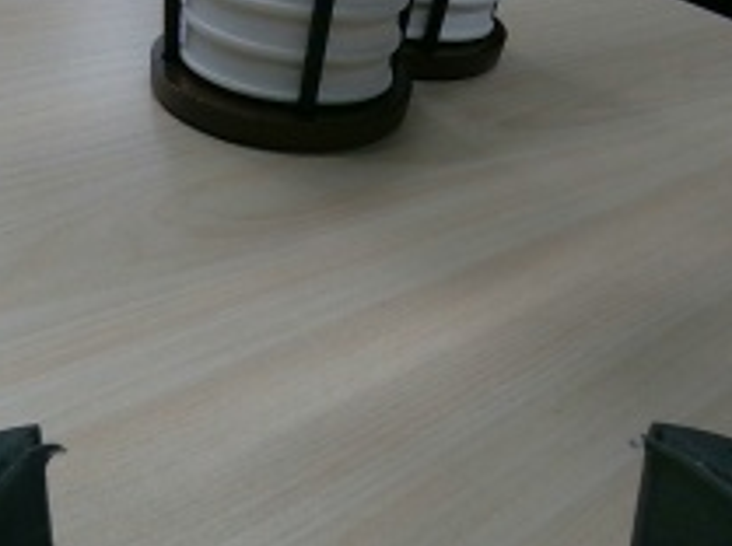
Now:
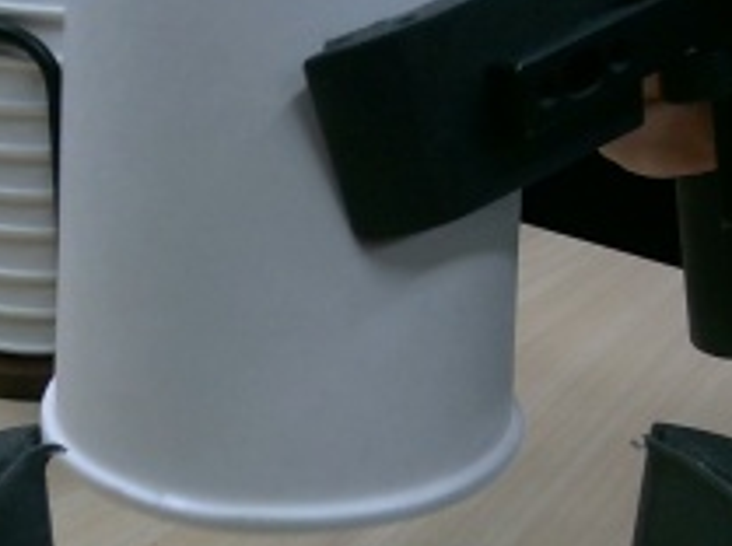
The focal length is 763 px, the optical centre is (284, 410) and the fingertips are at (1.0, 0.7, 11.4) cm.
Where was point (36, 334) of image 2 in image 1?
[283, 77]
